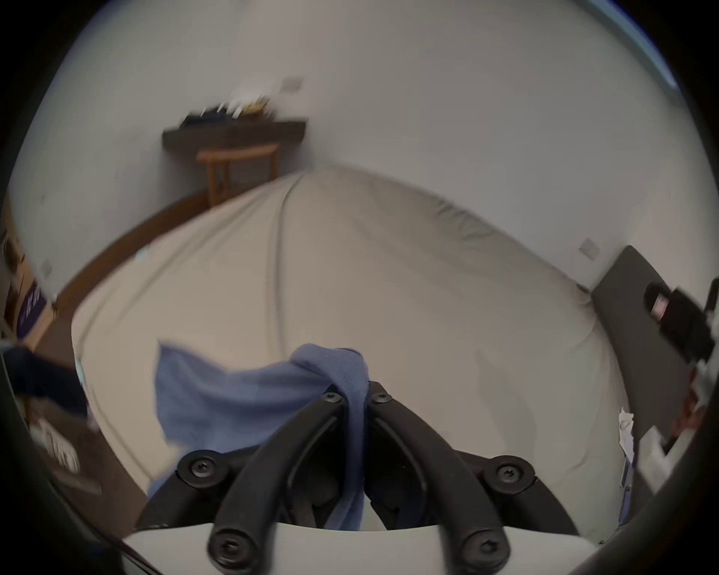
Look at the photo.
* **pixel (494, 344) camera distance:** 44.3cm
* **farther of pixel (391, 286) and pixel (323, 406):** Pixel (391, 286)
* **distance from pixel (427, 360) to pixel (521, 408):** 26.1cm
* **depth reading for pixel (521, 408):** 32.8cm
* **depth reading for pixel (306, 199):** 74.3cm
